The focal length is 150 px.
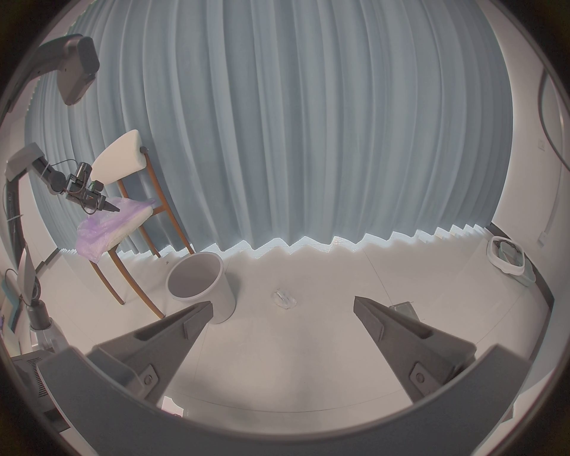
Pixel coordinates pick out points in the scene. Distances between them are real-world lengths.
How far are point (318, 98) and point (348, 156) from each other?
0.935 feet

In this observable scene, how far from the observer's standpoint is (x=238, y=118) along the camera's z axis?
1.794 ft

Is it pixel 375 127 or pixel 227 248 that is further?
pixel 227 248

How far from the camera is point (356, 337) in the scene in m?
0.476

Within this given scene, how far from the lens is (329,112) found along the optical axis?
0.532 m

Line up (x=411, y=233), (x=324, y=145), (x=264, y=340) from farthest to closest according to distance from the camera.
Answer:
(x=411, y=233) > (x=324, y=145) > (x=264, y=340)

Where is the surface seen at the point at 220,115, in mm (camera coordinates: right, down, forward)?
(-271, -474, 524)

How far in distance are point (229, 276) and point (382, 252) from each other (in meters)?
0.890

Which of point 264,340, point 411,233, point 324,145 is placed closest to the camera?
point 264,340

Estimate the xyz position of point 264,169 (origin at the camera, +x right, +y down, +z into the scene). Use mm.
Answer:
(-100, -296, 728)

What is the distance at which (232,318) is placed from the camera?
1.929ft

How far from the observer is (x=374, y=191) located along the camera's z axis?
0.738 m

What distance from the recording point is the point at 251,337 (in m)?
0.518

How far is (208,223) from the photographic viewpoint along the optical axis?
90.1 centimetres

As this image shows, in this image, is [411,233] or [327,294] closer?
[327,294]

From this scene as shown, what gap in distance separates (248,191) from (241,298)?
0.511 meters

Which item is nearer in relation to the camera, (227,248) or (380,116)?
(380,116)

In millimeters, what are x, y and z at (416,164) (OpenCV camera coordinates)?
(702, -350, 642)

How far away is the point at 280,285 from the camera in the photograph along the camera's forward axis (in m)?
0.725

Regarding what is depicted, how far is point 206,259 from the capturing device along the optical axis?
594 millimetres

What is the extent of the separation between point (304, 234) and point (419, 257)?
731 mm

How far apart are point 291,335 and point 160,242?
104.9 cm

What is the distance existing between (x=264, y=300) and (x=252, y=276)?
16.3 cm
